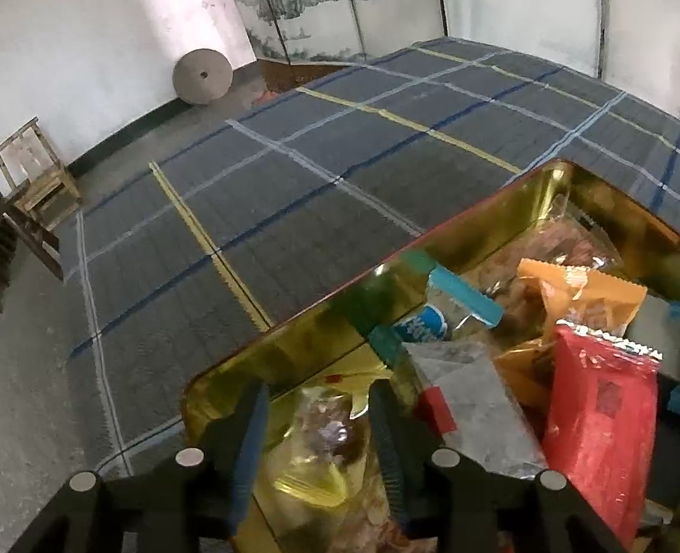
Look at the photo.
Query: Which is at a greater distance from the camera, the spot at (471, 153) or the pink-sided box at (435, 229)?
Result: not found
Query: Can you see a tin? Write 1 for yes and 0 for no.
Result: 1
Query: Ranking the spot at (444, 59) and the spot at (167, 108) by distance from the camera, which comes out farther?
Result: spot at (167, 108)
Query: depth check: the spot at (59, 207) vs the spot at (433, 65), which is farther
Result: spot at (59, 207)
